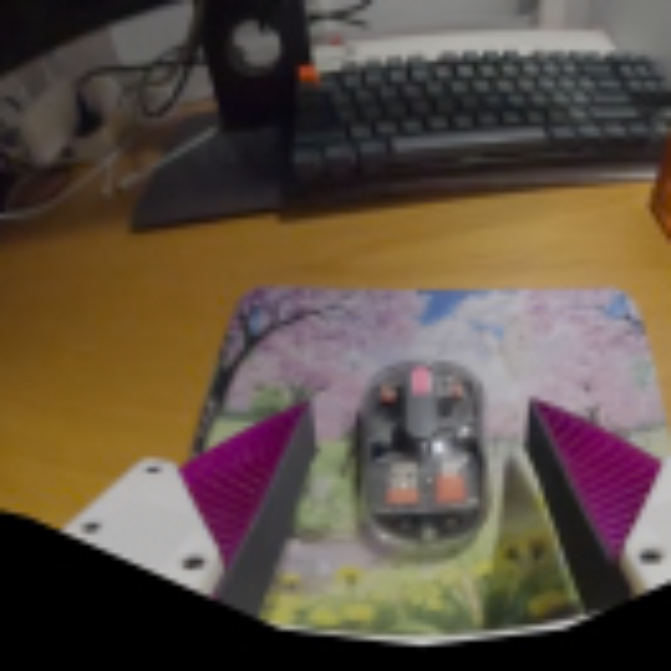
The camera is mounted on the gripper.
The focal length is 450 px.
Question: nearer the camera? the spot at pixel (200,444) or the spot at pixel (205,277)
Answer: The spot at pixel (200,444).

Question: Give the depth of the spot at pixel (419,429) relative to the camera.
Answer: ~19.1 cm.

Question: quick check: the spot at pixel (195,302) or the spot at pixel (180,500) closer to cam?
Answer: The spot at pixel (180,500).

